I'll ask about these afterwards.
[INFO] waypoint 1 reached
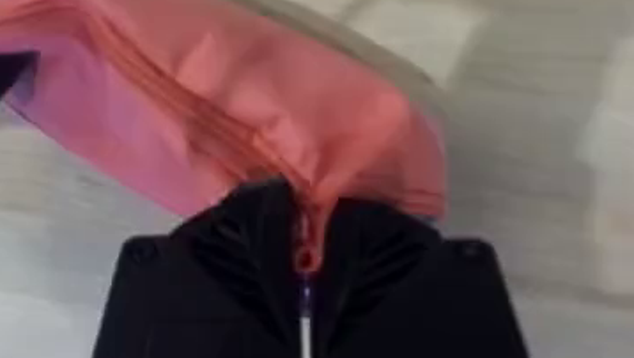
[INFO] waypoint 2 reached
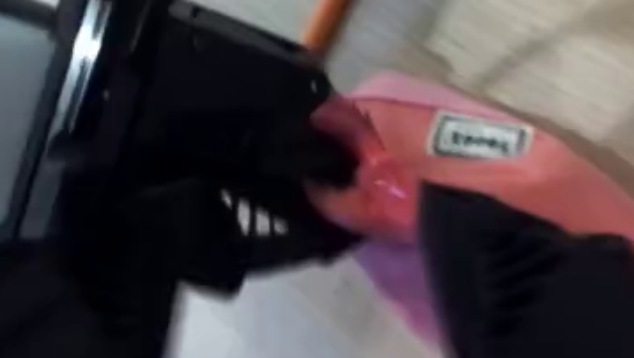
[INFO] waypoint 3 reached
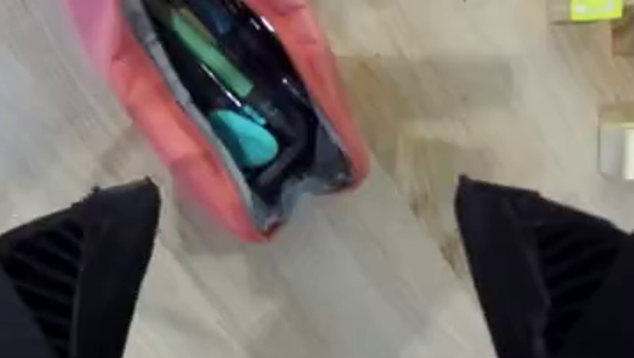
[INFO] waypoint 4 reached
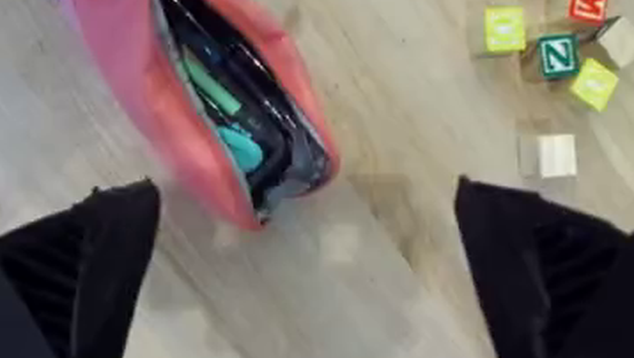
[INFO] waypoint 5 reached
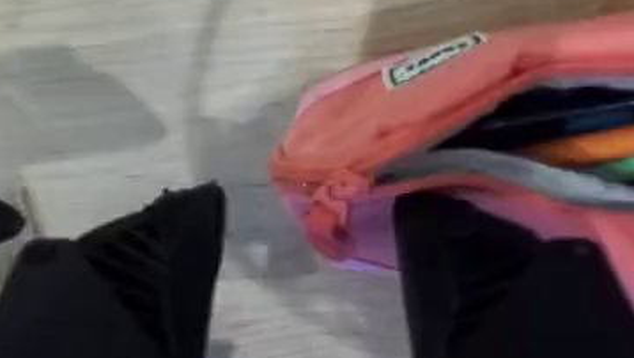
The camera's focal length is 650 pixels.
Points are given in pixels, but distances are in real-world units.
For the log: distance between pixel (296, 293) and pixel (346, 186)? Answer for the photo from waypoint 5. about 103 millimeters
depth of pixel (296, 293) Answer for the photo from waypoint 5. about 287 millimeters
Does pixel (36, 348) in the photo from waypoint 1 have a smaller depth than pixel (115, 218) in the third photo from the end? nope
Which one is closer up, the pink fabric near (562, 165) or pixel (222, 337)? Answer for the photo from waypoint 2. the pink fabric near (562, 165)
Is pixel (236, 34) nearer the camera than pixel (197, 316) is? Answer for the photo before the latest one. yep
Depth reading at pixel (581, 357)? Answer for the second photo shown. about 118 millimeters
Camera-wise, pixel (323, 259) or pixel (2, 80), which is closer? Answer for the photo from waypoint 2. pixel (2, 80)
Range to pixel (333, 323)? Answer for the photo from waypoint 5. about 288 millimeters
